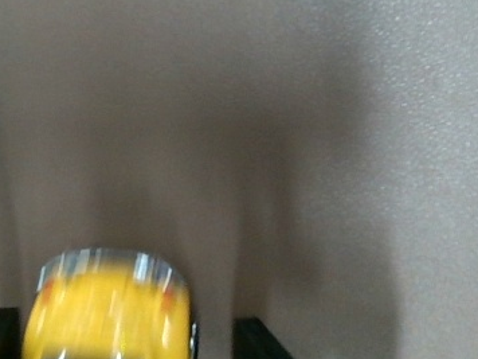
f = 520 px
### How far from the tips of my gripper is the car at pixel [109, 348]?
4.4 cm

